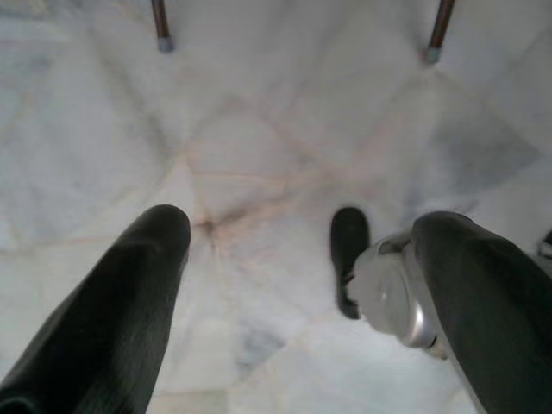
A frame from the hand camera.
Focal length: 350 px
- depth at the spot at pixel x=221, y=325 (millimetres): 634
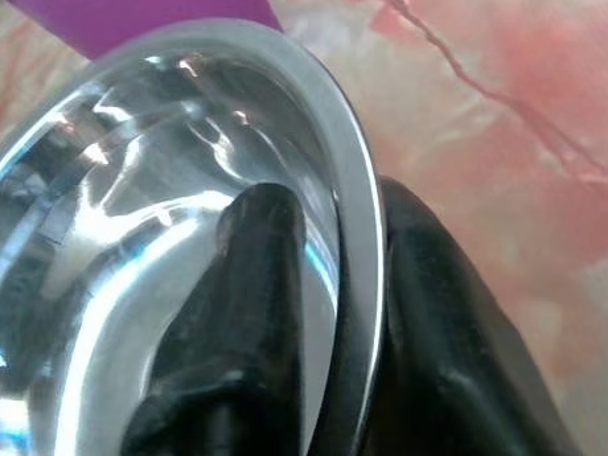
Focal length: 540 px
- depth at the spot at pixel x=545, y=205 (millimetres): 116
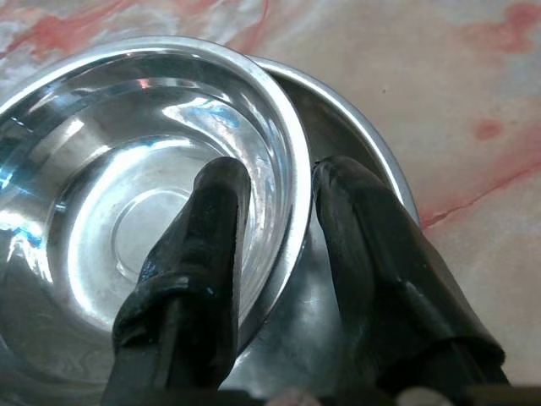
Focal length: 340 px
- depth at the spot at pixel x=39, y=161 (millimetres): 152
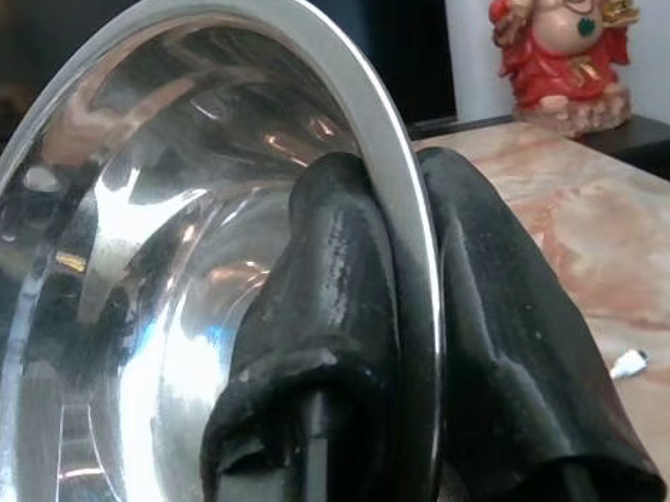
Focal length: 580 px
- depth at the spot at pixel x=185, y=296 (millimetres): 166
